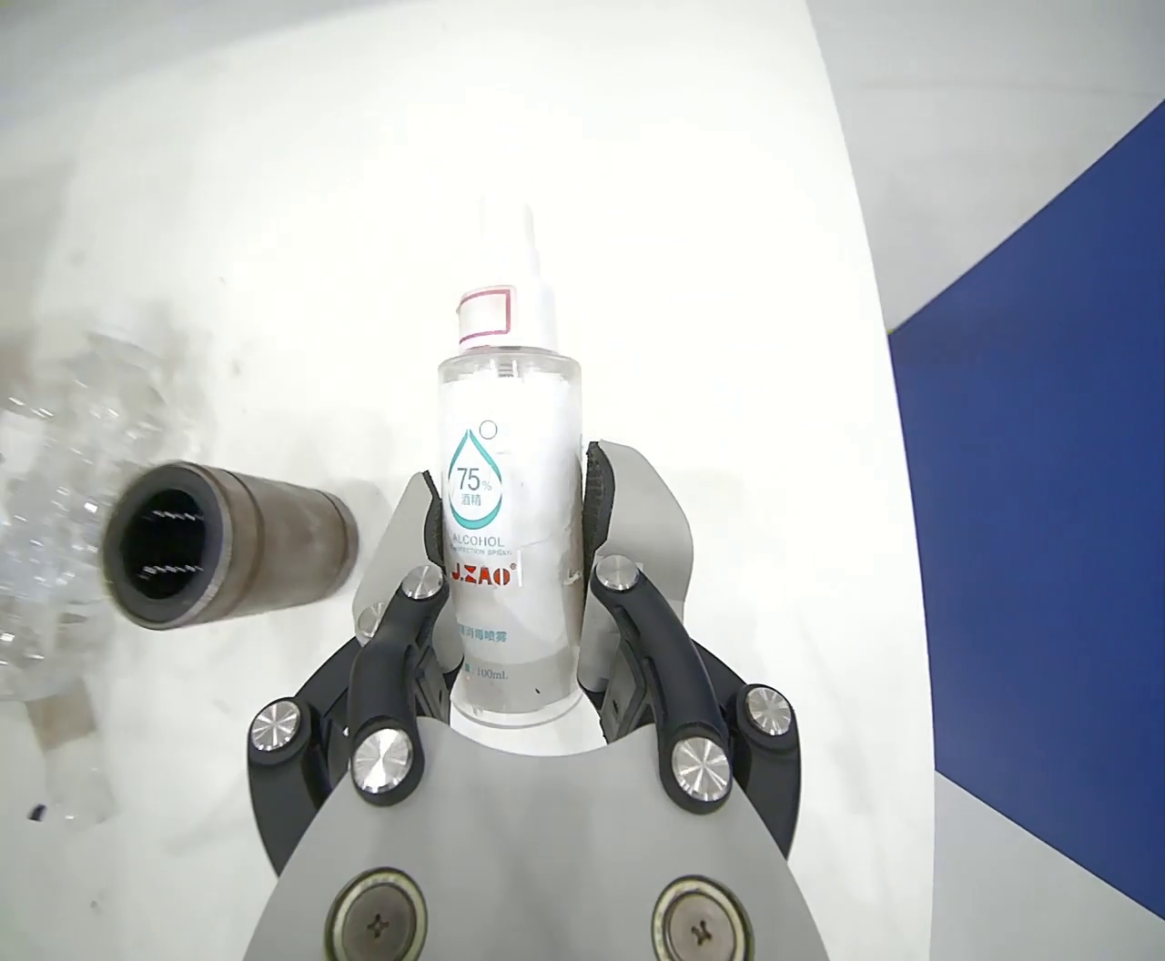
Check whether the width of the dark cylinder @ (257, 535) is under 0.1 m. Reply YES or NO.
YES
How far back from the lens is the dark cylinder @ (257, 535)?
5.5 in
